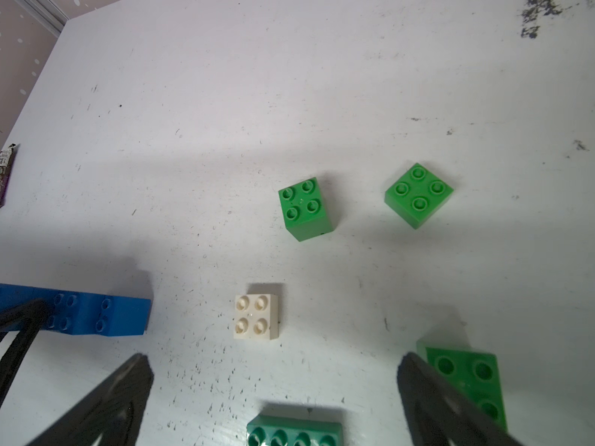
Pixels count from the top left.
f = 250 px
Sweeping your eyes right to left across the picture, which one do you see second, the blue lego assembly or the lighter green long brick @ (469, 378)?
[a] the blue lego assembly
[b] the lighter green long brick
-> a
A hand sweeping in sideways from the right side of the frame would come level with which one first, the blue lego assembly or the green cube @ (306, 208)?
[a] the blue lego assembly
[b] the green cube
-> b
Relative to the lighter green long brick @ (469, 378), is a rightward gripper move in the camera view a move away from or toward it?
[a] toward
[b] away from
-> a
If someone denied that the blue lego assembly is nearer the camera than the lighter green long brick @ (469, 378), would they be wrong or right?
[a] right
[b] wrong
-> a
